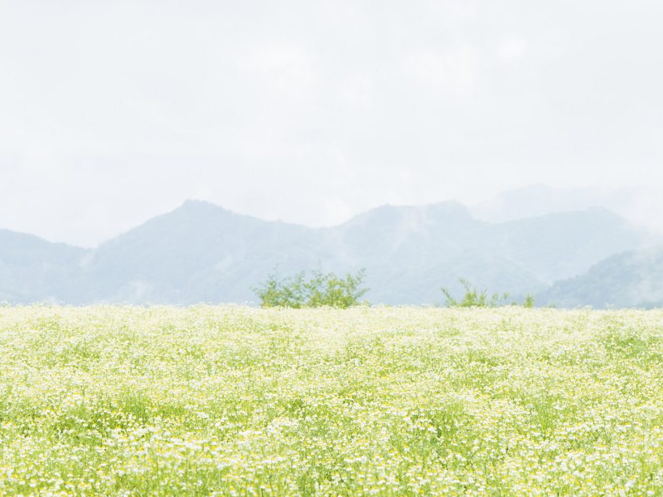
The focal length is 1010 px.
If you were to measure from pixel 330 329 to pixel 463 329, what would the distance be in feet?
10.6

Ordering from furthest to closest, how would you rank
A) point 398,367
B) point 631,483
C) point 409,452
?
1. point 398,367
2. point 409,452
3. point 631,483

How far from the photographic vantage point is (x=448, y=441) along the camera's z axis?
11851 millimetres

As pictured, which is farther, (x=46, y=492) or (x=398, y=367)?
(x=398, y=367)

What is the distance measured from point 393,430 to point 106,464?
3.52m

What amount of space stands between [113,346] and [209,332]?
3030mm

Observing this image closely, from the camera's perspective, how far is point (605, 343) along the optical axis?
2120cm

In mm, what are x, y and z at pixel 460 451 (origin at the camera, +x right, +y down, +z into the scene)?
(1444, 2225, 11459)

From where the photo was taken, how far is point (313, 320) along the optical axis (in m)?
26.6

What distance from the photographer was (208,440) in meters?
11.6

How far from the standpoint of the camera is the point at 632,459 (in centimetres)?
1032

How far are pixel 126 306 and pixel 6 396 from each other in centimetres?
1696

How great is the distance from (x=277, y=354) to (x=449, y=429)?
274 inches

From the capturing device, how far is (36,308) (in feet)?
97.2

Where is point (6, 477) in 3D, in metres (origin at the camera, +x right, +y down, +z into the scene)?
(-3.09, 2.16, 10.04)

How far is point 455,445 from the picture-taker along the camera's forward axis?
460 inches

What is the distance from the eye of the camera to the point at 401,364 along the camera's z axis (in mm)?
18047

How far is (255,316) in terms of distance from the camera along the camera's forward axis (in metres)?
27.1

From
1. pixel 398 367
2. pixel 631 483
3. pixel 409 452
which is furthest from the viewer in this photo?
pixel 398 367

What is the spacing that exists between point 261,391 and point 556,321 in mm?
12794

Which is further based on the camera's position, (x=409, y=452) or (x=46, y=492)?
(x=409, y=452)

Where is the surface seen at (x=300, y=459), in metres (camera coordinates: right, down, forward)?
(-0.31, 2.15, 10.74)

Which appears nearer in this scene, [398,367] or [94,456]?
[94,456]
